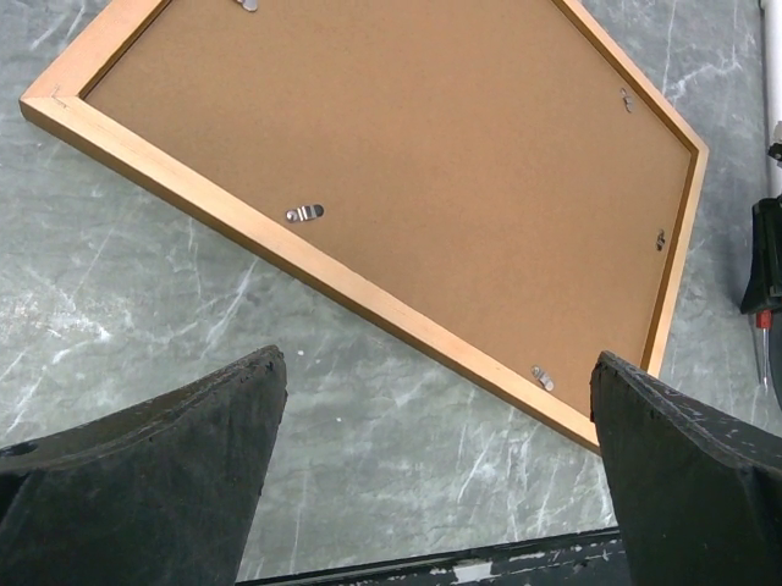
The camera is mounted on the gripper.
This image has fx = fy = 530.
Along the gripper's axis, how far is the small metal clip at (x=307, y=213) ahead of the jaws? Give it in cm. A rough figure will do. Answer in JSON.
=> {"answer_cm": 14}
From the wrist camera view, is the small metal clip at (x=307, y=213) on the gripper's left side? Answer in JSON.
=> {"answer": true}
